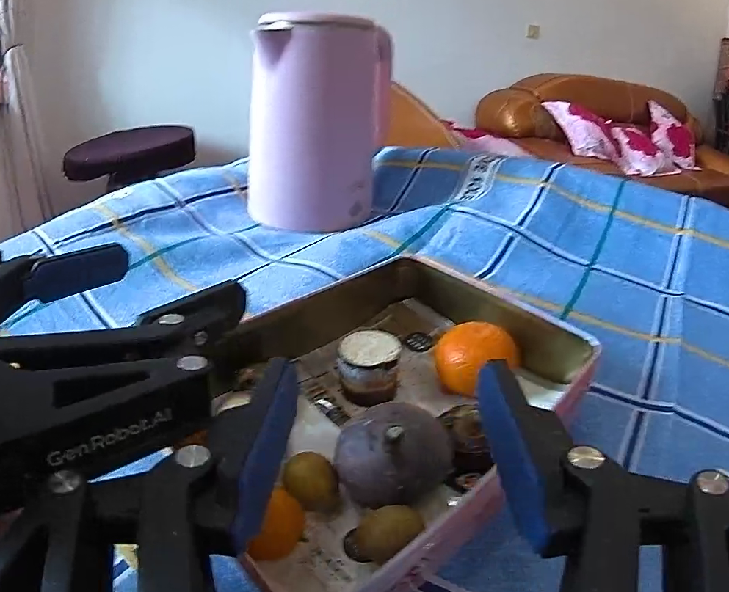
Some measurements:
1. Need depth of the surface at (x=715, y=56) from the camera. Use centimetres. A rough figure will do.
277 centimetres
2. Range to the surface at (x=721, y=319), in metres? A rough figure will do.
0.30 metres
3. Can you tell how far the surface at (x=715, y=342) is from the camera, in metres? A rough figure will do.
0.28 metres
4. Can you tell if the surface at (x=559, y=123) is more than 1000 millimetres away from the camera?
yes
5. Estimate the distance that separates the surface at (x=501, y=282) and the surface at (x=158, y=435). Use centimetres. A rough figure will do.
32 centimetres
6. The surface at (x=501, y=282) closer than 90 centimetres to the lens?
yes
